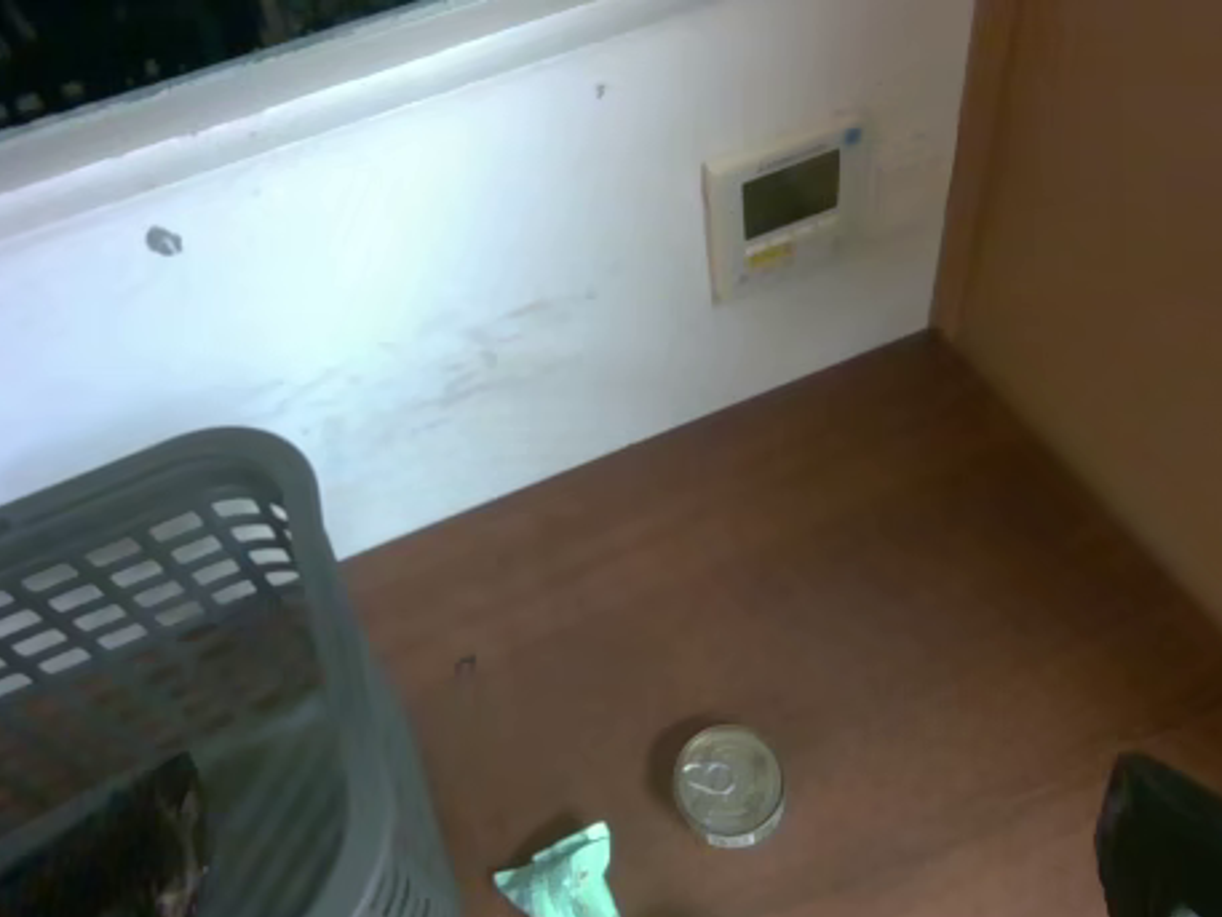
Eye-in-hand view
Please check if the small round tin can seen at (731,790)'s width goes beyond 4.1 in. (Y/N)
N
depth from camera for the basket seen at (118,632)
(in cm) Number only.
53.7
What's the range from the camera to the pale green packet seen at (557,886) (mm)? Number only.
535
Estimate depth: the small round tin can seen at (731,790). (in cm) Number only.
57.8
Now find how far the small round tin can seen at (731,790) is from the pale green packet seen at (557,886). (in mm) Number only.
127
